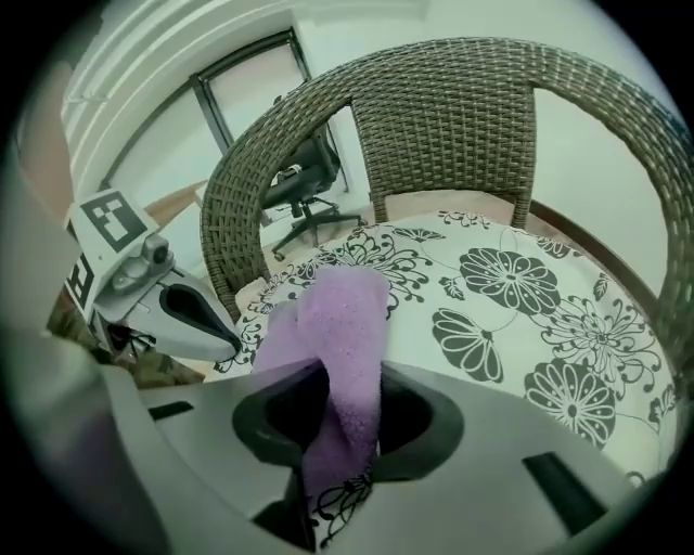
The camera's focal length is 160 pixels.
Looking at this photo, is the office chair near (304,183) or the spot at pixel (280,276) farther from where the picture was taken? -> office chair near (304,183)
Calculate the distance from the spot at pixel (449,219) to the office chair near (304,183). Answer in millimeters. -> 744
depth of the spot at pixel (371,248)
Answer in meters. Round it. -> 0.21
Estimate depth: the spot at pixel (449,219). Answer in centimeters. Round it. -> 21
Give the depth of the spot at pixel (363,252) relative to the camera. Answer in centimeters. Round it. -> 21
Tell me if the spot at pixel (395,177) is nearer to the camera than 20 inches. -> Yes.
